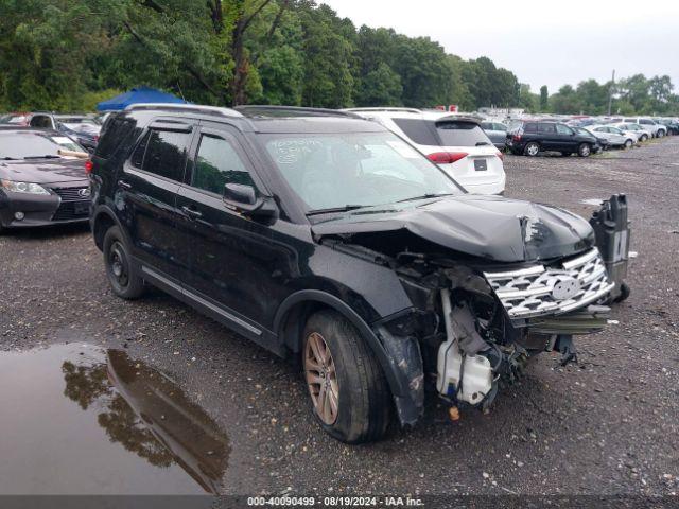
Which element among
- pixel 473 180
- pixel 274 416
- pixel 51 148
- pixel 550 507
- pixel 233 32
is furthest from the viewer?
pixel 233 32

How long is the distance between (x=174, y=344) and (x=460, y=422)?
2512 millimetres

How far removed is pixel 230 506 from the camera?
293 cm

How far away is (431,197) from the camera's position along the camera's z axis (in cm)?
411

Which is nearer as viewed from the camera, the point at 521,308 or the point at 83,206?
the point at 521,308

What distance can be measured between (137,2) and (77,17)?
2.20 m

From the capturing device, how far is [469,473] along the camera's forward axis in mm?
3174

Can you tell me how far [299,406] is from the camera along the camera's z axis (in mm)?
3861

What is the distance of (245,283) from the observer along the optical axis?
13.0 ft

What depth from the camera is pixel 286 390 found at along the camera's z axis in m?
4.07

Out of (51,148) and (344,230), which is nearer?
(344,230)

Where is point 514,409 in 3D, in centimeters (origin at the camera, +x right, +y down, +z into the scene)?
(116, 103, 379)

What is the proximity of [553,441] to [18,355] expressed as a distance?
13.5 feet

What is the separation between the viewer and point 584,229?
345 cm

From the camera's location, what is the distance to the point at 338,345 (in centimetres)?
328

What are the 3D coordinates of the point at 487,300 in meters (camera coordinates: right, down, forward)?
(0.79, 0.25, 3.04)

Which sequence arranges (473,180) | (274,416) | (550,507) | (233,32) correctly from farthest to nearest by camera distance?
1. (233,32)
2. (473,180)
3. (274,416)
4. (550,507)

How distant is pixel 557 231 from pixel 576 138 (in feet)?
83.3

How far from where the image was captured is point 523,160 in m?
24.0

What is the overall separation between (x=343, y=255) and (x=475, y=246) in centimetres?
81

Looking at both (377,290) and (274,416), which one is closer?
(377,290)

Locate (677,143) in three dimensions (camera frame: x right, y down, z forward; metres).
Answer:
(23.36, -7.67, 39.50)

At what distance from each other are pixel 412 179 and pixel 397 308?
1.63 metres
